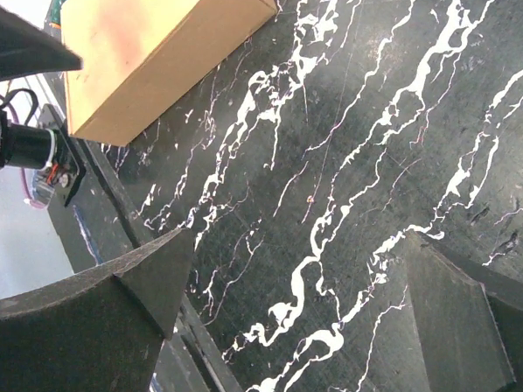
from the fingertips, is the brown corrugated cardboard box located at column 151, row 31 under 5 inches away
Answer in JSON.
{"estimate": false}
